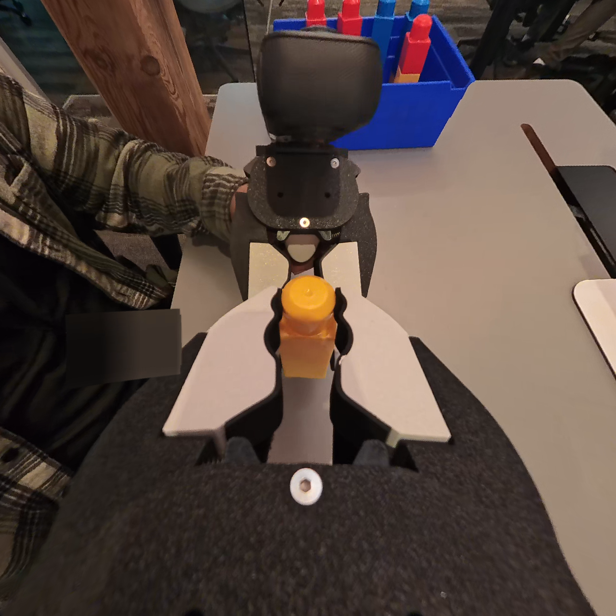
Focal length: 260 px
**Tell me the distance from the viewpoint to the spot at x=449, y=346. Use cm. Number only.**
30.6

**In this picture, how far from the camera is the spot at x=522, y=4 in cm? Number only.**
156.3

**What's the range from the camera to the spot at x=113, y=282 in cm? Number only.**
32.6

**Find the depth of the spot at x=140, y=217. Use cm. Number only.**
35.1

**What distance separates the spot at x=475, y=88 from the camera in cm? Number only.**
53.7

**the depth at the spot at x=367, y=318 in cm? Number only.**
10.3

